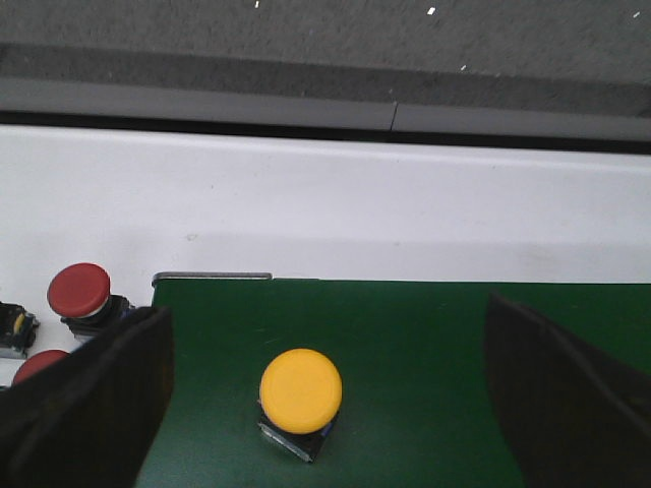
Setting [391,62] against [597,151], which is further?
[597,151]

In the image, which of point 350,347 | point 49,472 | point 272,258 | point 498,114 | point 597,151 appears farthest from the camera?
point 597,151

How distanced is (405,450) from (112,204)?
320mm

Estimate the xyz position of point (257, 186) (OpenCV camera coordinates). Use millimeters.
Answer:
(-64, -33, 467)

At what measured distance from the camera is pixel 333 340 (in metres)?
0.32

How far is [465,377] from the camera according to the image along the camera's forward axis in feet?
1.02

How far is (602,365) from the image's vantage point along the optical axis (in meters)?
0.08

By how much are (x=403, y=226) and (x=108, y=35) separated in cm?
30.1

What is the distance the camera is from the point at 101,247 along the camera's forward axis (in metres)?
0.42

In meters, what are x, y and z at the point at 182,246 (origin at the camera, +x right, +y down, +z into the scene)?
(-0.123, 0.021, 0.428)

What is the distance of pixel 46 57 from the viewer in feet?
1.39

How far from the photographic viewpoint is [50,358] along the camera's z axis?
300mm

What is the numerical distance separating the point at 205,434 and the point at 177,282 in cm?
10.0

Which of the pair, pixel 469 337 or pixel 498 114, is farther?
pixel 498 114

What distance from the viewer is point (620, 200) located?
482mm

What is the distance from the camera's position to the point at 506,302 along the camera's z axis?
10.8cm

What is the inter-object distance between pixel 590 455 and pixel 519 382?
0.02m

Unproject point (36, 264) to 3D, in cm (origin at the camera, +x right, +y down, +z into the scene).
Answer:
(-23.7, 3.5, 41.2)

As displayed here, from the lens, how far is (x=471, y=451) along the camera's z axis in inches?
11.38

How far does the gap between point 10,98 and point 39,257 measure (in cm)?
16.7

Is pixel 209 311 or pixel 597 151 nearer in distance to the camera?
pixel 209 311

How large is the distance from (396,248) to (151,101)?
26.6 cm

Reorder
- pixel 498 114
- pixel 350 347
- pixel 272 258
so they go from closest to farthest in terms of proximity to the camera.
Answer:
pixel 350 347, pixel 272 258, pixel 498 114
